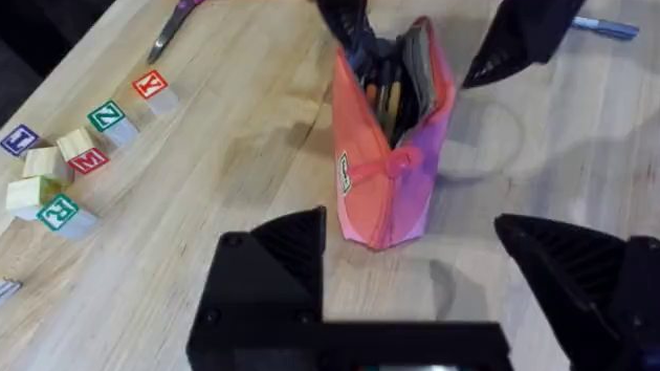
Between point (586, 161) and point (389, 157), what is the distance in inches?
9.55

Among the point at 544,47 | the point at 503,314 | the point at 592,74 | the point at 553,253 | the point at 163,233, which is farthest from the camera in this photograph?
the point at 592,74

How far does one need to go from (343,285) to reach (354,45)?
0.687 ft

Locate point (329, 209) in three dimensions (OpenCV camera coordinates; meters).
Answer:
(-0.001, 0.023, 0.374)

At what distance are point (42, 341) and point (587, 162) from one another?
540 mm

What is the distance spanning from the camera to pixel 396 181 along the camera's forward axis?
28.8 centimetres

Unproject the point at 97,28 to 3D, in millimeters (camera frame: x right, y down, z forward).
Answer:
(-291, -196, 477)

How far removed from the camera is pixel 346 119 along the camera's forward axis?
32.9 centimetres

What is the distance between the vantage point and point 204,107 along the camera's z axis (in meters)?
0.426

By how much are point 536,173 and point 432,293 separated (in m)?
0.167

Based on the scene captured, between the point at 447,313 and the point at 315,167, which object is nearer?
the point at 447,313

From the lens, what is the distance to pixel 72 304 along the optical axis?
34.0cm

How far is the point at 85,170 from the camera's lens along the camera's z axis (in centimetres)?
38.7

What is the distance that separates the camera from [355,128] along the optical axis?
317 mm

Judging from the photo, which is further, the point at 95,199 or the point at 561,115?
the point at 561,115

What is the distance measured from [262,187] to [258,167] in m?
0.023

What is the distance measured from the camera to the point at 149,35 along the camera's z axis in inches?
18.58

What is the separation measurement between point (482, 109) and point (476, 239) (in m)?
0.149

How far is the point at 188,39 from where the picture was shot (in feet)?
1.534

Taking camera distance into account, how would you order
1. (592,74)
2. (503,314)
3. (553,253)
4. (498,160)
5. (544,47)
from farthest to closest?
(592,74) → (498,160) → (503,314) → (544,47) → (553,253)

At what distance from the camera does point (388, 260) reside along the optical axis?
0.353m

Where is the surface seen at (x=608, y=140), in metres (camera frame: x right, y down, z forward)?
(0.291, -0.046, 0.403)

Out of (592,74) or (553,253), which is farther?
(592,74)
